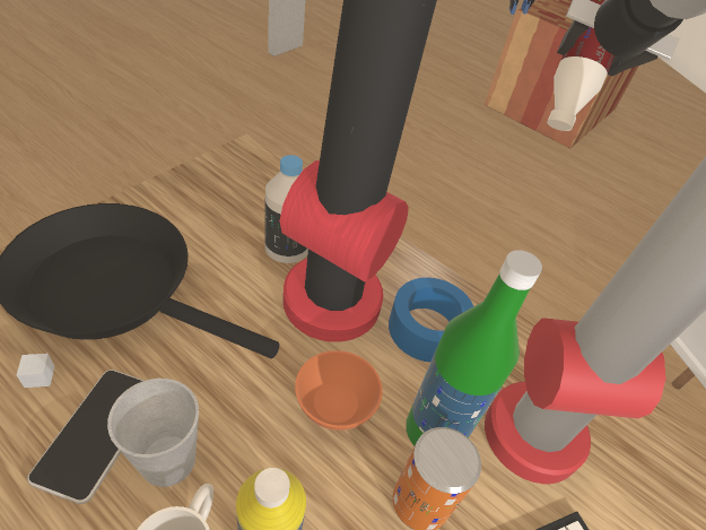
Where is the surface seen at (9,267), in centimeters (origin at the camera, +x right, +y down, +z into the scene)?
(-45.5, 0.3, 70.5)

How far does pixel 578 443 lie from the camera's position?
2.073 feet

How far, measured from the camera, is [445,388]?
0.537 m

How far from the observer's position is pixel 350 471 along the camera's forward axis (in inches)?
23.92

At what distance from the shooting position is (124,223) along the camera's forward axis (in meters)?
0.803

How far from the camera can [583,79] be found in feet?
2.038

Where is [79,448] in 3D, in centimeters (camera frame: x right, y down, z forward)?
(-30.0, 20.1, 57.8)

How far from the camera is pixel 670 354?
170.3 cm

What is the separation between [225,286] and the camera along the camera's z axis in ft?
2.534

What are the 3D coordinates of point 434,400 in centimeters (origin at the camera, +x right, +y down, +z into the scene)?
(8.6, 14.4, 56.3)

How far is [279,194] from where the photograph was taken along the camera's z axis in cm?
73.7

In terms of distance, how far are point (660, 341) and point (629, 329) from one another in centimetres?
2.8

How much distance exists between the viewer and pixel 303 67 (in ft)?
8.809

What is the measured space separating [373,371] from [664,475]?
0.384m
